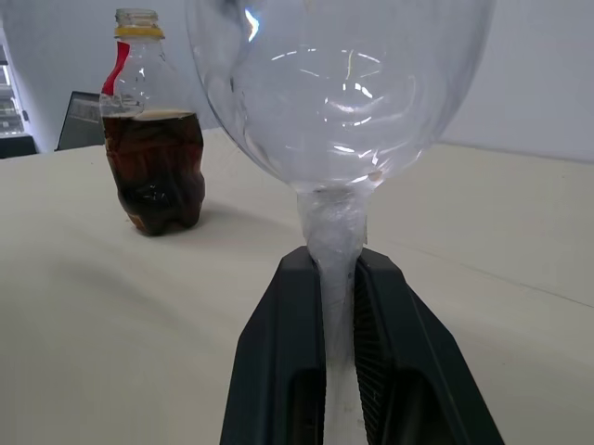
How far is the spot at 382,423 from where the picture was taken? ~6.3 centimeters
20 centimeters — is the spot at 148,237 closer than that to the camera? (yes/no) no
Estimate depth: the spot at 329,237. ~8.4 centimeters
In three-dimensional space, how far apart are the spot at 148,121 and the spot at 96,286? ~11.6 centimeters
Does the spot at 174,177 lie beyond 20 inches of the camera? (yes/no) no
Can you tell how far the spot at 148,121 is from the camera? ~25.3 centimeters
